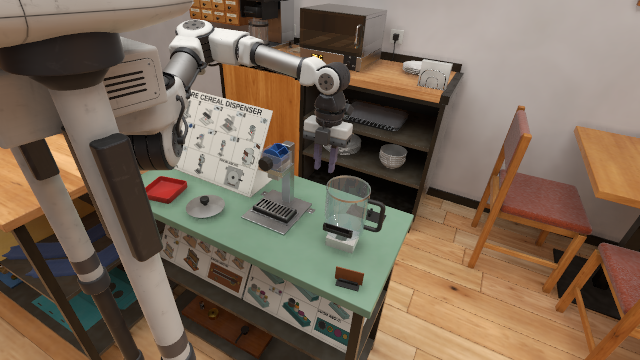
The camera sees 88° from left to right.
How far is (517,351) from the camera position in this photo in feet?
4.997

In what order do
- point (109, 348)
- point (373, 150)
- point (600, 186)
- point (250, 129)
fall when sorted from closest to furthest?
point (250, 129)
point (600, 186)
point (109, 348)
point (373, 150)

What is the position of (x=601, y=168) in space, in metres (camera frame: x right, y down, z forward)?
(1.238, -0.051, 1.461)

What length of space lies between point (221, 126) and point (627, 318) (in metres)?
1.590

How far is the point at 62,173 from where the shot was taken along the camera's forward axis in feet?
3.582

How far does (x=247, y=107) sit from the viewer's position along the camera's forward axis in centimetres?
113.5

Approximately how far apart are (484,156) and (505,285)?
0.835 meters

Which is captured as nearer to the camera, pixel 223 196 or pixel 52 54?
pixel 52 54

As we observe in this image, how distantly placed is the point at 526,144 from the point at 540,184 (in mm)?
526

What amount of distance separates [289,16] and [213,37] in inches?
65.76

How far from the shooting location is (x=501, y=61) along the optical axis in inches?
75.60

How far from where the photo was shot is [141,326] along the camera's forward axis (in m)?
1.529

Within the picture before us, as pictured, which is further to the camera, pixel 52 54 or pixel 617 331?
pixel 617 331

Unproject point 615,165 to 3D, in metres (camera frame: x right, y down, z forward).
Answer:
(1.327, -0.065, 1.492)

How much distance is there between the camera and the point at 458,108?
7.056 feet

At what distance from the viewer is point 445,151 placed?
232.5 centimetres

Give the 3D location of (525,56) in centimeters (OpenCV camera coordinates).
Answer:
(114.8, -69.0, 185.7)

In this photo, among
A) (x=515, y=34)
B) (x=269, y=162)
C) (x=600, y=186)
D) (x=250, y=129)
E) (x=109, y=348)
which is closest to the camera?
(x=269, y=162)

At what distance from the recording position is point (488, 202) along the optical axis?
235.6 centimetres

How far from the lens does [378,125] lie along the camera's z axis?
78.81 inches

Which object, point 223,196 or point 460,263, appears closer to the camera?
point 223,196

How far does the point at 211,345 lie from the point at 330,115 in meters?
1.169

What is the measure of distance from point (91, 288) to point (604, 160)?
6.597 feet
